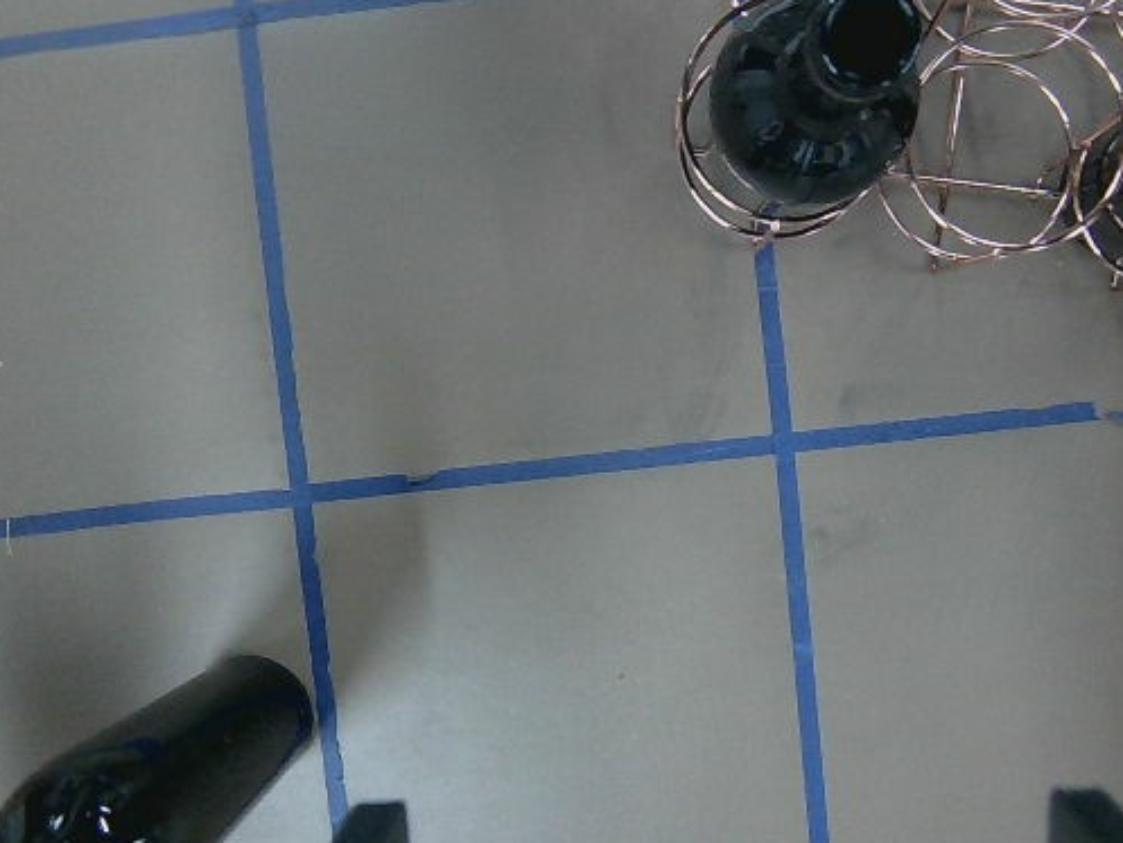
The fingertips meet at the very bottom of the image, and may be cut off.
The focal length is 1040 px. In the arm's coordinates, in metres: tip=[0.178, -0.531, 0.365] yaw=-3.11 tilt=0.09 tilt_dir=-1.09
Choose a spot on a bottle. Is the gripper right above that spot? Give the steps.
Bottle: pixel (782, 125)
Spot straight below the gripper: (701, 542)
Error right in the picture: about 0.026 m
Error up in the picture: about 0.154 m
Picture right, in the arm's axes = (cos(yaw), sin(yaw)) = (cos(-3.11), sin(-3.11)) = (-1.000, -0.032)
Picture up, in the arm's axes = (-sin(yaw), cos(yaw)) = (0.032, -1.000)
Move = error right * picture right + error up * picture up = 0.026 * (-1.000, -0.032) + 0.154 * (0.032, -1.000) = (-0.021, -0.155) m
New position = tip + move = (0.178, -0.531) + (-0.021, -0.155) = (0.157, -0.686) m
Length of the move = sqrt((-0.021)^2 + (-0.155)^2) = 0.156 m
Lined up (within 0.02 m)? 0.156 >= 0.02, so no
